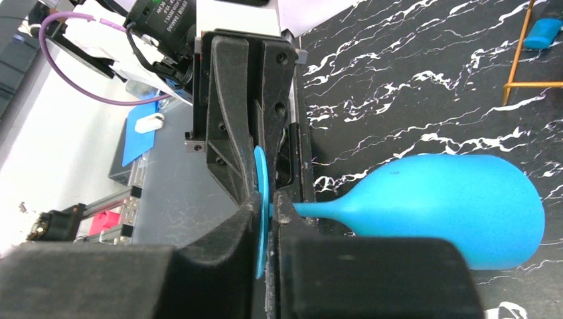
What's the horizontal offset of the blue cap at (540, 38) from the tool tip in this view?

It's 32.9 cm to the right.

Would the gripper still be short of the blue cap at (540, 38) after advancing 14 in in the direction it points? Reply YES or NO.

NO

